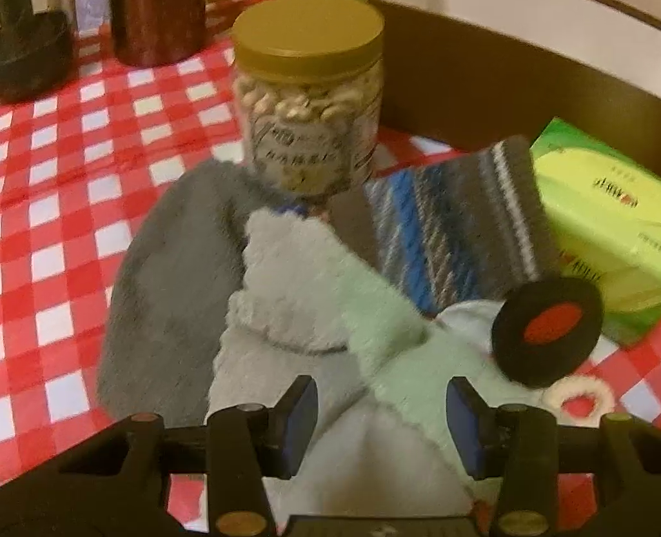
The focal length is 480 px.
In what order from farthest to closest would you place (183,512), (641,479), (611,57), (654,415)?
(611,57), (654,415), (183,512), (641,479)

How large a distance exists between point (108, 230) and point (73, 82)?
0.242 metres

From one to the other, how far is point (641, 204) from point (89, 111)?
0.480 m

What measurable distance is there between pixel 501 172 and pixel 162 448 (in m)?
0.235

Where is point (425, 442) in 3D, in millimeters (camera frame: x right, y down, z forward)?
(44, 83, 215)

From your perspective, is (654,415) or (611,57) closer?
(654,415)

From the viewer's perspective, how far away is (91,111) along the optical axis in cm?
41.8

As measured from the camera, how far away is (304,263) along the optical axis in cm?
25.3

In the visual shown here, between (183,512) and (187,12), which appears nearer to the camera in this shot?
(183,512)

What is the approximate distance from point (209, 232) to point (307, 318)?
0.090m

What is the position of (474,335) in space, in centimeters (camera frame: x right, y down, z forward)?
(8.5, 4.0, 27.5)

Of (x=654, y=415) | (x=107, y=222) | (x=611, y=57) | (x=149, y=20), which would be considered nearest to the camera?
(x=654, y=415)

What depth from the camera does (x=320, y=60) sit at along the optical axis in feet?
0.810

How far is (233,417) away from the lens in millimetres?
97

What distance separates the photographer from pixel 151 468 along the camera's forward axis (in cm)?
7.5

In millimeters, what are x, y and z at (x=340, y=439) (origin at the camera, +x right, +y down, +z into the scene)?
(4, 81, 221)

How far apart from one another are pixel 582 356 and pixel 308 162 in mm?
213

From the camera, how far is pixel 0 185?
0.351m

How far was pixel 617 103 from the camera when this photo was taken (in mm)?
301

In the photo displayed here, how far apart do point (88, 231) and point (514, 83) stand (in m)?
0.342

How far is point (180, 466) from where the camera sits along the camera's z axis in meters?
0.090

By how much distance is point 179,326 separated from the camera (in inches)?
10.32

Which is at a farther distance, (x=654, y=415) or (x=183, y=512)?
(x=654, y=415)
